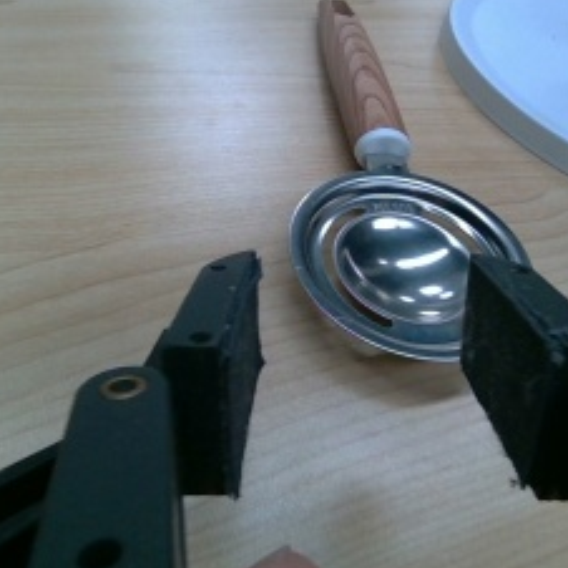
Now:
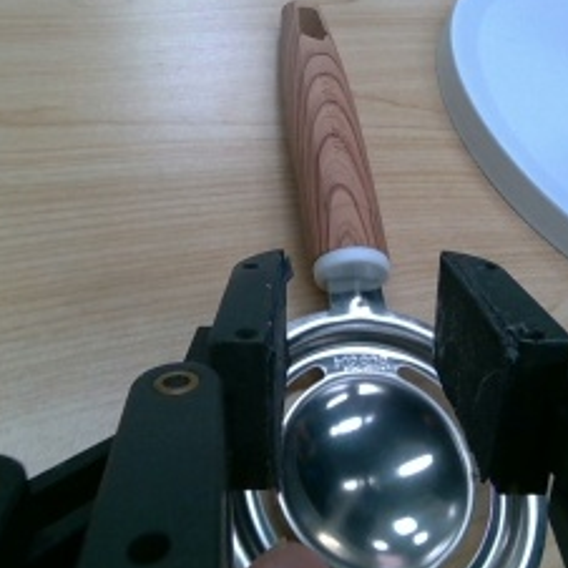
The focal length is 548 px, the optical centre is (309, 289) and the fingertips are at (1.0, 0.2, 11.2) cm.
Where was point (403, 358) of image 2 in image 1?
[428, 204]
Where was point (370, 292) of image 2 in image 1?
[399, 166]
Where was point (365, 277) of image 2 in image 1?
[395, 155]
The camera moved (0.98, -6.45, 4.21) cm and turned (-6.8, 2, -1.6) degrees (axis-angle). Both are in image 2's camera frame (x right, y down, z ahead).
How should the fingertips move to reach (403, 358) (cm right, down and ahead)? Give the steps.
Same point in image 1: (428, 204)
Lens distortion: small
Without the rotation = (428, 204) rotated by (6.8, -2, 1.6) degrees = (414, 140)
Disparity in y = 140 − 358 = -218 px
Pixels from centre = 140 − 289 = -149 px
Depth = (focal length × move down − pixels from centre × move ahead) ÷ disparity = (548 × (-6.45) − (-149) × 4.21) ÷ (-218) = (-3534.6 − (-627.29)) ÷ (-218) = -2907.31 ÷ (-218) = 13.3 cm
Right of the camera = (x − centre x) × depth ÷ focal length = (403 − 309) × 13.3 ÷ 548 = 2.3 cm
Down from the camera = (y − centre y) × depth ÷ focal length = (358 − 289) × 13.3 ÷ 548 = 1.7 cm
Offset = (right, down, depth) − fingertips = (2.3, 1.7, 13.3) − (1.0, 0.2, 11.2) = (1.3, 1.5, 2.1) cm
Between the fingers? no
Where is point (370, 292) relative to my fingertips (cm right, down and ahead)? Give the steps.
Same point in image 1: (399, 166)
Lens distortion: small
Without the rotation = (399, 166) rotated by (6.8, -2, 1.6) degrees = (387, 99)
Disparity in y = 99 − 292 = -193 px
Pixels from centre = 99 − 289 = -190 px
Depth = (focal length × move down − pixels from centre × move ahead) ÷ disparity = (548 × (-6.45) − (-190) × 4.21) ÷ (-193) = (-3534.6 − (-799.9)) ÷ (-193) = -2734.7 ÷ (-193) = 14.2 cm
Right of the camera = (x − centre x) × depth ÷ focal length = (370 − 309) × 14.2 ÷ 548 = 1.6 cm
Down from the camera = (y − centre y) × depth ÷ focal length = (292 − 289) × 14.2 ÷ 548 = 0.1 cm
Offset = (right, down, depth) − fingertips = (1.6, 0.1, 14.2) − (1.0, 0.2, 11.2) = (0.6, -0.1, 3.0) cm
Between the fingers? no
